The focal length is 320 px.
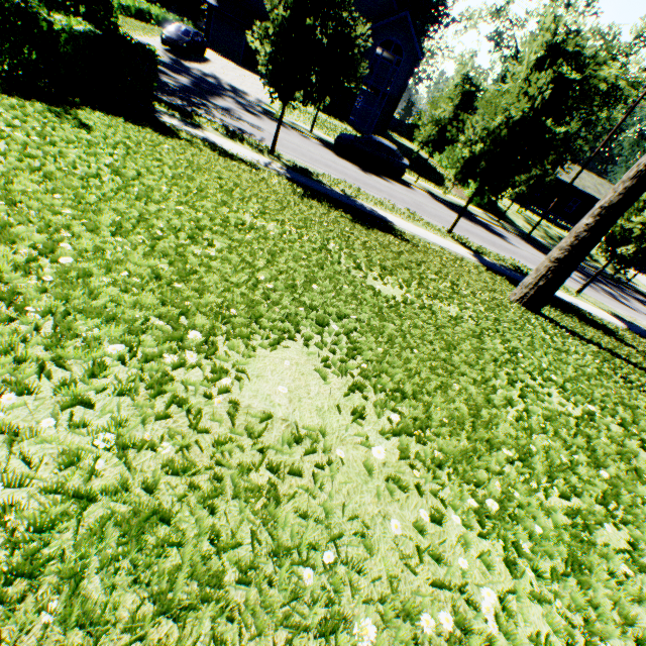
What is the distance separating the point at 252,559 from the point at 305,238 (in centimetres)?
522

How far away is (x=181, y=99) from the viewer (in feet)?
46.9

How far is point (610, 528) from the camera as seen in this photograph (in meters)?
2.49

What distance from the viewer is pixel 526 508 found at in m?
2.31

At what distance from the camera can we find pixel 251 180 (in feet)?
27.5

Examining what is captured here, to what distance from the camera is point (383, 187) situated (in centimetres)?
1720

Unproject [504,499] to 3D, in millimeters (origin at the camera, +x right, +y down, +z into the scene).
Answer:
(1282, 1246, 2285)

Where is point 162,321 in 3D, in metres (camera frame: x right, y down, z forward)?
(-1.22, -0.01, 2.45)

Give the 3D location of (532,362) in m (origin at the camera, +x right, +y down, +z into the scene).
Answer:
(3.22, 0.61, 4.97)

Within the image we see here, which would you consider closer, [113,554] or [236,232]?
[113,554]

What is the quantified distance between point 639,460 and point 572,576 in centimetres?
257

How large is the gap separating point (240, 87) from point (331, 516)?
99.8ft

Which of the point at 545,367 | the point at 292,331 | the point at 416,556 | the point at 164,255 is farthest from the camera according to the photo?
the point at 545,367

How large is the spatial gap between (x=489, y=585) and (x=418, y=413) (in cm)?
115

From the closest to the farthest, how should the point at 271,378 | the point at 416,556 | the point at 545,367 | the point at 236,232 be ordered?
the point at 416,556, the point at 271,378, the point at 236,232, the point at 545,367

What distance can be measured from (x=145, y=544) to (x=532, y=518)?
2.47 m

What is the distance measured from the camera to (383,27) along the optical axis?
26719mm

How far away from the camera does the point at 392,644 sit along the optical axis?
141 cm

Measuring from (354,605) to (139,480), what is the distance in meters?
1.16

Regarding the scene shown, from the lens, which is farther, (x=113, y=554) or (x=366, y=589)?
(x=366, y=589)

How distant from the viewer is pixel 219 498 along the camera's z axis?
1570mm

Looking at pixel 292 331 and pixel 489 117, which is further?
pixel 489 117

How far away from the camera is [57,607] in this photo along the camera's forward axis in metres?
1.05
